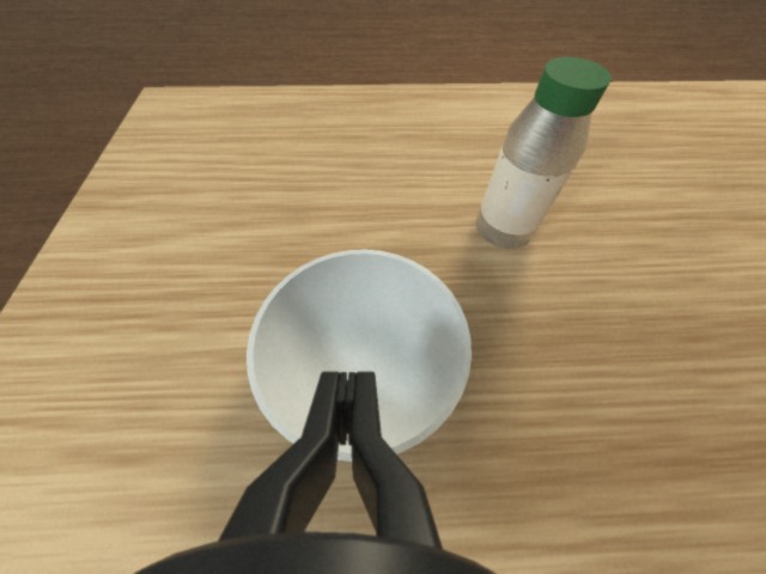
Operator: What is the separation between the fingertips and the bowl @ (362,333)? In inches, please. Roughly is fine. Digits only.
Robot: 3
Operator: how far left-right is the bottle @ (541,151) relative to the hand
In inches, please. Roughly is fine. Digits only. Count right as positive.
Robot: 4
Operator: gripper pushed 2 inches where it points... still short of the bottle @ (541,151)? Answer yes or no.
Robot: Yes
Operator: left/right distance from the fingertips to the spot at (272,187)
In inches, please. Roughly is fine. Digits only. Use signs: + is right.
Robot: -3
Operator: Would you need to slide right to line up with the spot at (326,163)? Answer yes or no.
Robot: No
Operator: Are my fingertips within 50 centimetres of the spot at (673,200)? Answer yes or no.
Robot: Yes
